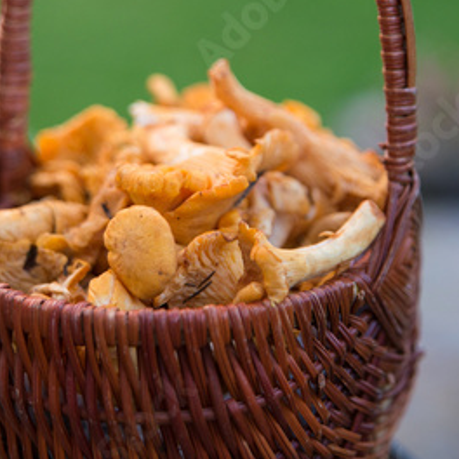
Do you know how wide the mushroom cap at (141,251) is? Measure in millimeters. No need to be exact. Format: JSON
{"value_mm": 29}
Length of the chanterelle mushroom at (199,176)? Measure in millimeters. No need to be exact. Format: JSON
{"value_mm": 79}
